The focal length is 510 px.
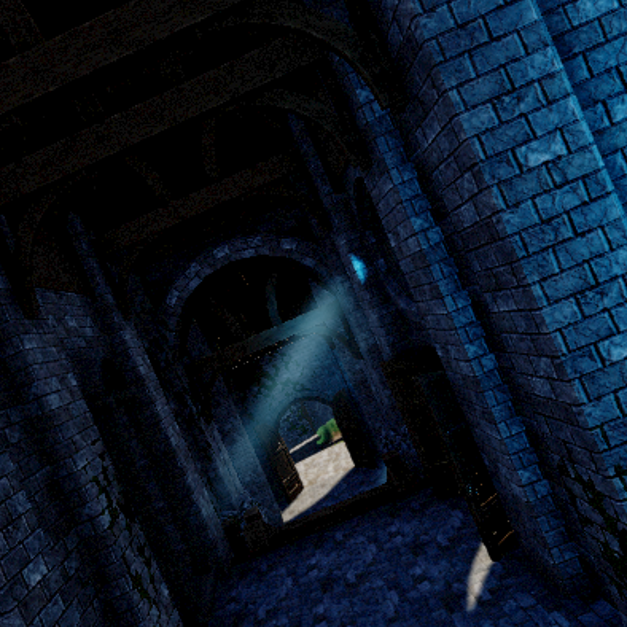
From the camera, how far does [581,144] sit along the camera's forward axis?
12.7 ft

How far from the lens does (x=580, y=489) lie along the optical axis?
14.3 ft

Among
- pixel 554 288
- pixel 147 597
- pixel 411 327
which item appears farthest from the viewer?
pixel 411 327

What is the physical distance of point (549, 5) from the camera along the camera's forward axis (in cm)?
419

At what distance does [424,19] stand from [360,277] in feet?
19.4

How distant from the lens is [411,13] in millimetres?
3831

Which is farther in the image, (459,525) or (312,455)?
(312,455)

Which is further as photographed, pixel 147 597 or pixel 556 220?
pixel 147 597

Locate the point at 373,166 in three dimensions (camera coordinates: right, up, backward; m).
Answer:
(0.64, 1.66, -6.06)

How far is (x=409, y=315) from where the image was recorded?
27.4 feet

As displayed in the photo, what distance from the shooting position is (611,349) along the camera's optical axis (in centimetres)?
387

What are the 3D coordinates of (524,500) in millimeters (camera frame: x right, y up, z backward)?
(2274, -2076, -5801)

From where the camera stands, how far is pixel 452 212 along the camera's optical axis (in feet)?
14.8

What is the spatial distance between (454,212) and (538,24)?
1365 millimetres

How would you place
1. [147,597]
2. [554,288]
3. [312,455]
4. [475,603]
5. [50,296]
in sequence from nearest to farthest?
[554,288] < [147,597] < [475,603] < [50,296] < [312,455]

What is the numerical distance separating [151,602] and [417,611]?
10.9ft

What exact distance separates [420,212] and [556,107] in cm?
196

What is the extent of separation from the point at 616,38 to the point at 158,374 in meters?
9.94

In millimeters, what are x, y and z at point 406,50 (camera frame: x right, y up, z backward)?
(674, 1984, -4112)

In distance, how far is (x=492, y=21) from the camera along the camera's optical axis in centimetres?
386

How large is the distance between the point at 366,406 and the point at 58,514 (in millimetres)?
14523

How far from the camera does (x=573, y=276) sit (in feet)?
12.7

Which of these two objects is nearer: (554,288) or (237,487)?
(554,288)
